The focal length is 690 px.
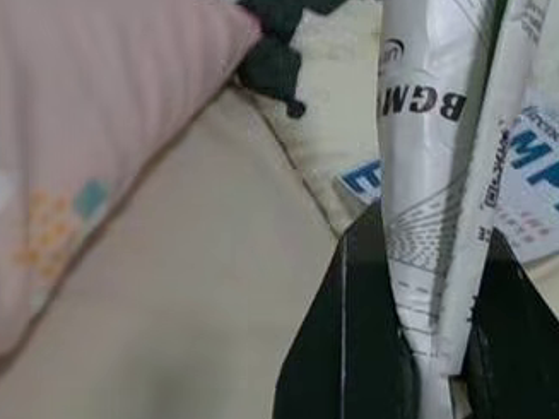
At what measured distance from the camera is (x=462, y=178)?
73 mm

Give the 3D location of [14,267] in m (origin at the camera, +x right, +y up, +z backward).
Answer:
(-0.168, -0.036, -0.467)

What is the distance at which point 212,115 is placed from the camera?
638 mm

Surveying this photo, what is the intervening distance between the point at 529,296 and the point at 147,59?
20.00 inches

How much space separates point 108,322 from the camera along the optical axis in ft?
1.70

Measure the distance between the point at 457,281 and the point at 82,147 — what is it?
466 mm

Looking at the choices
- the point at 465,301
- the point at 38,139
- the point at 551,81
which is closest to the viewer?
the point at 465,301

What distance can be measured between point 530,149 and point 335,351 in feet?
1.85

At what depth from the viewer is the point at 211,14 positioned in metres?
0.60

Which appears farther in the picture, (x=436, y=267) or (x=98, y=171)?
(x=98, y=171)

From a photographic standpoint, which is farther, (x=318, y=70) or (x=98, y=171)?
(x=318, y=70)

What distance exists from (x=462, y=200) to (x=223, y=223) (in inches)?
20.06

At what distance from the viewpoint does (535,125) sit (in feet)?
1.98

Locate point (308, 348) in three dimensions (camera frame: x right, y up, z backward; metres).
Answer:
(0.003, -0.014, -0.074)

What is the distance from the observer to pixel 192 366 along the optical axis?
0.51 meters

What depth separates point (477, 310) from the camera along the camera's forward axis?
75 millimetres

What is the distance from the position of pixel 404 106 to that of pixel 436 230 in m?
0.01

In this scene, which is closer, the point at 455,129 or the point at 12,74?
the point at 455,129

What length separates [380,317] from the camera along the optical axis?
74 millimetres

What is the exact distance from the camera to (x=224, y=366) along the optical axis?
0.52 meters

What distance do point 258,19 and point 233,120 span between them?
0.330ft

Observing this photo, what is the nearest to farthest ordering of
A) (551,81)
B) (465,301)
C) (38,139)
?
(465,301) < (38,139) < (551,81)

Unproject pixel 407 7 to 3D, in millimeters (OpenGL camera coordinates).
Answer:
(15, 23, -76)
